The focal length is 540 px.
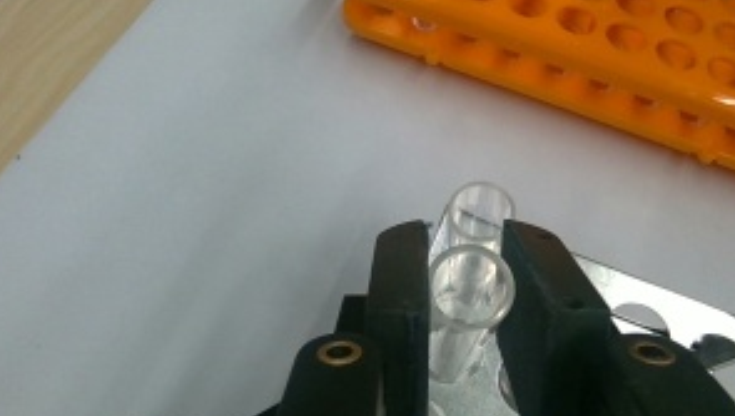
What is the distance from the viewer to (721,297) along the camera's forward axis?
0.728ft

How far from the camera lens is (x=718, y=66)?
22.3cm

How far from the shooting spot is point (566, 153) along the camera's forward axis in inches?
10.07

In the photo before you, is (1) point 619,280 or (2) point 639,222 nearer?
(1) point 619,280

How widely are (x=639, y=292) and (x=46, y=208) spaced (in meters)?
0.238

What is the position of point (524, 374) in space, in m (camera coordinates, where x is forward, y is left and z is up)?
(0.083, -0.025, -0.027)

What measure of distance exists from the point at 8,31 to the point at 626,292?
0.344 m

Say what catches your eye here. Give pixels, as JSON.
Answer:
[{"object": "metal rack", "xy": [686, 335]}, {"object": "clear open-topped tube", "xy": [472, 290]}]

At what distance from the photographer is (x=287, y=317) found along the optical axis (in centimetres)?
22.1

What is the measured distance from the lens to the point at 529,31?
0.228m

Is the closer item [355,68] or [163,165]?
[163,165]

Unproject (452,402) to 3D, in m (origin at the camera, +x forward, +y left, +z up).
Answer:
(0.126, -0.020, -0.046)

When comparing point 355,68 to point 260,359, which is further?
point 355,68

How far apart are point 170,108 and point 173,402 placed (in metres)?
0.137

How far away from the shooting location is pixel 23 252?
0.774ft

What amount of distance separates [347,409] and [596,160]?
0.748 feet

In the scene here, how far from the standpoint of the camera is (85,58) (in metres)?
0.311

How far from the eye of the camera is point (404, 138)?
261 mm
